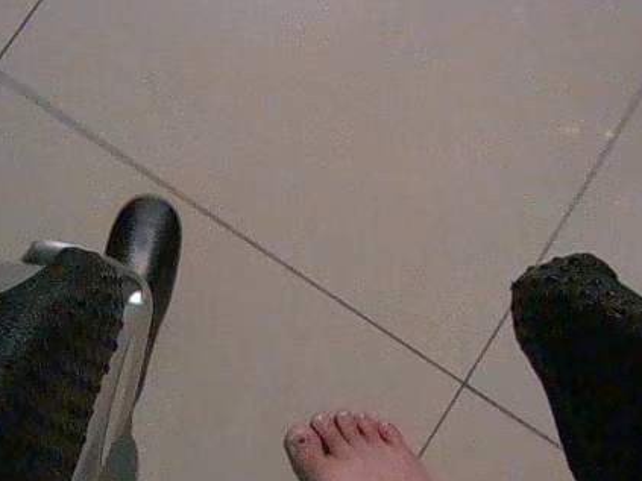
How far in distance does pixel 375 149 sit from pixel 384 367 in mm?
224

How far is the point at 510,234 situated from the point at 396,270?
0.419 ft

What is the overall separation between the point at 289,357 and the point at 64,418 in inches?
21.76

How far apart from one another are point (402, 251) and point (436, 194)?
2.69 inches

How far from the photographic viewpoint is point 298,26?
2.051 ft

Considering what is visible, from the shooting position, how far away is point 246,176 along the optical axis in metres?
0.615

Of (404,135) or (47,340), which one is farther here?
(404,135)

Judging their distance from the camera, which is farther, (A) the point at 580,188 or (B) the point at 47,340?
(A) the point at 580,188

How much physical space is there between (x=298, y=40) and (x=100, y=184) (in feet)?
0.808

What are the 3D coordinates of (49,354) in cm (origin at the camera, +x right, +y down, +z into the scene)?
(-3.3, 1.4, 7.4)

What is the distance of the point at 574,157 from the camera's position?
2.247ft

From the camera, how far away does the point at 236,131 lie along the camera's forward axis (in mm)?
613

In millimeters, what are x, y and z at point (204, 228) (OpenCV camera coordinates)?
(-116, -12, 603)

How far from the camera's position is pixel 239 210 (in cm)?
61.4

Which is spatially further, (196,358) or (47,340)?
(196,358)

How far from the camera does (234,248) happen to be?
2.007 ft

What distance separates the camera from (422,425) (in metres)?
0.635

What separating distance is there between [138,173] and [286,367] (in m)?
0.243

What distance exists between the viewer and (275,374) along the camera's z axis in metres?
0.619

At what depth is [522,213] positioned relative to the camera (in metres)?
0.660

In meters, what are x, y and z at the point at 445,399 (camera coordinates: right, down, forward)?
(0.126, 0.162, 0.638)
